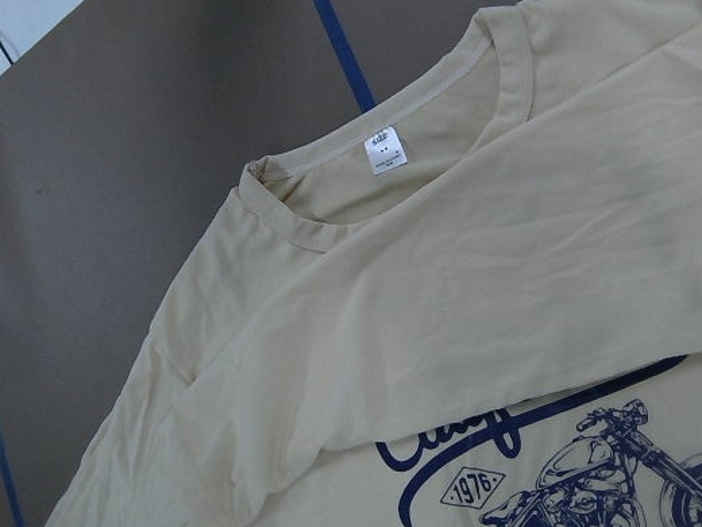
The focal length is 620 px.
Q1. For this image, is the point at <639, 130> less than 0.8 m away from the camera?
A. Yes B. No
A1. A. Yes

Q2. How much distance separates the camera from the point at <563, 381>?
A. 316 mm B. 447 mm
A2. A. 316 mm

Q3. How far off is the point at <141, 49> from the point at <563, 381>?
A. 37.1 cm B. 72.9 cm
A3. A. 37.1 cm

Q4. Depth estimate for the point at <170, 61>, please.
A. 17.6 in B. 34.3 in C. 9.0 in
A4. A. 17.6 in

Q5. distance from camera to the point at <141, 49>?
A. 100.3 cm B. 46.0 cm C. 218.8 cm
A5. B. 46.0 cm

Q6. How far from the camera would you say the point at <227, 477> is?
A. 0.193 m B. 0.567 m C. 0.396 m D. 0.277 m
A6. C. 0.396 m

